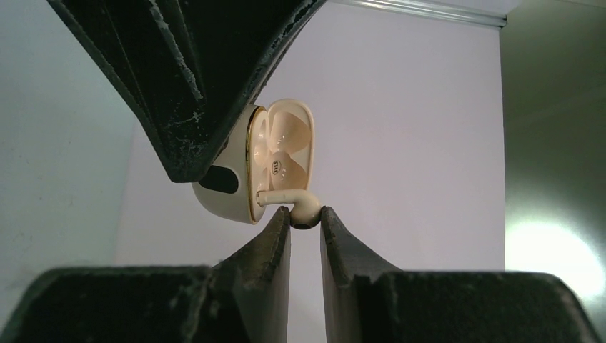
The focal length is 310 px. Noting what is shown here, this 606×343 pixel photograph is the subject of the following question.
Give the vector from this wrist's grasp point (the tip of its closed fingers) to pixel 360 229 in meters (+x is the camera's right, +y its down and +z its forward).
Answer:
(0.128, 0.114, 0.562)

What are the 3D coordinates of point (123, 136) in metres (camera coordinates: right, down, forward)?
(-0.389, -0.076, 0.652)

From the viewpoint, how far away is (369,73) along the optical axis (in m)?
0.761

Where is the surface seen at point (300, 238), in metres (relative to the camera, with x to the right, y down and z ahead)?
(-0.012, 0.150, 0.697)

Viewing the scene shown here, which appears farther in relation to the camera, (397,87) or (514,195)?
(514,195)

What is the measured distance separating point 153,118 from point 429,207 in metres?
0.728

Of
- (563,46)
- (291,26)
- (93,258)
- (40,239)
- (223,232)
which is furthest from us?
(563,46)

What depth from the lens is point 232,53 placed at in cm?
8.6

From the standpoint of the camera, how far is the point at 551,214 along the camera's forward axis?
1.117 m

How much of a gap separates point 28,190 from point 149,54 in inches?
17.62

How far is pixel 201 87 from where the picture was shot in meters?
0.094

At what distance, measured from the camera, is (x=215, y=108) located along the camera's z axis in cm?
9.7

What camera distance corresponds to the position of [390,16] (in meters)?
0.786

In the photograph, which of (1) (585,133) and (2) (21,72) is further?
(1) (585,133)

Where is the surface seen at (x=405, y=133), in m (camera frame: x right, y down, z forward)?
(0.244, -0.093, 0.751)

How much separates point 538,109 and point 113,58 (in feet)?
4.646

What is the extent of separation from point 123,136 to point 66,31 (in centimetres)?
24.7

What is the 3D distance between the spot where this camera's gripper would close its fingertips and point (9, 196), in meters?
0.423

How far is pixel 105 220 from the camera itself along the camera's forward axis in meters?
0.604

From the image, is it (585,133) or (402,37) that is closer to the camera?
(402,37)

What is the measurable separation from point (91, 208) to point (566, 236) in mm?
1454

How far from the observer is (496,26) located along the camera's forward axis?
823 mm

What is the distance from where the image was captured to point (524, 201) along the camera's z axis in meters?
1.127

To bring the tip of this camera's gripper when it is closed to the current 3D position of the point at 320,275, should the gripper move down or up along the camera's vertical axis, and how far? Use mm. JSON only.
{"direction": "down", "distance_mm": 214}

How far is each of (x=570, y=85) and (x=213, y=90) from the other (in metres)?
1.446

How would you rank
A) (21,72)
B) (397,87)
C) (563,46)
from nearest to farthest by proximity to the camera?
1. (21,72)
2. (397,87)
3. (563,46)

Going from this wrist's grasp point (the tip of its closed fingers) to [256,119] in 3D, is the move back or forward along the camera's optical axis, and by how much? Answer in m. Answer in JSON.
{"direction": "back", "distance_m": 0.035}
